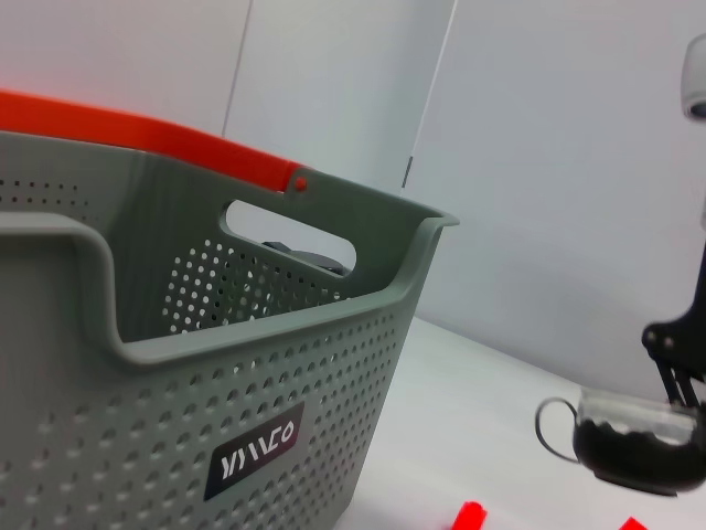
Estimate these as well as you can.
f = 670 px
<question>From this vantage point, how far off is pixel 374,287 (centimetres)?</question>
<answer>42.5cm</answer>
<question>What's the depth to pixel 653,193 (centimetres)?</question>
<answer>78.6cm</answer>
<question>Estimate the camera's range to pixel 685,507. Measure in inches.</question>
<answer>21.9in</answer>
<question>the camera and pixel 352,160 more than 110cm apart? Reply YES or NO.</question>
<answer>NO</answer>
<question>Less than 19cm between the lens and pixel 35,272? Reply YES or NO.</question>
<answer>YES</answer>
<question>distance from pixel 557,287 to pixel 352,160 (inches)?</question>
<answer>11.9in</answer>
